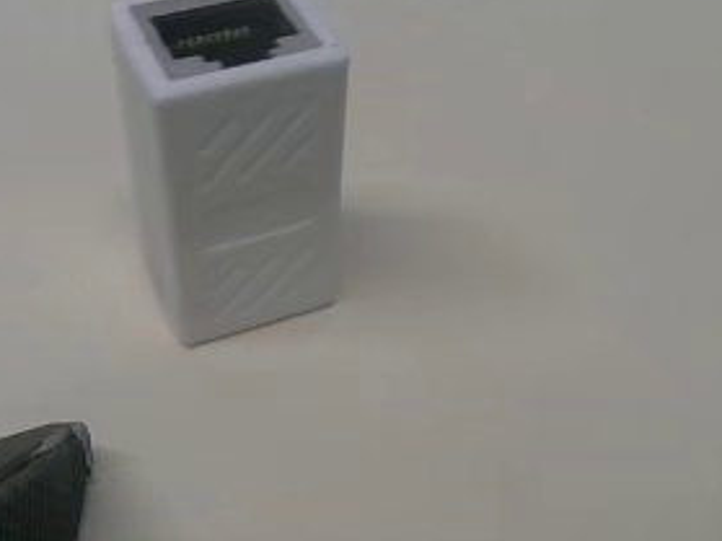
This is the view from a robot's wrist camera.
- How far is the surface at x=104, y=485 from me, looking through this camera, in cm? No need to be exact.
- That's 10 centimeters.
- Point to the white coupler.
- x=229, y=161
- The surface at x=404, y=275 or the surface at x=241, y=73, which one's closer?
- The nearer one is the surface at x=241, y=73.
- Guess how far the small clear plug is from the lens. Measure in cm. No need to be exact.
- I'd need a view that shows the small clear plug, and this one doesn't.
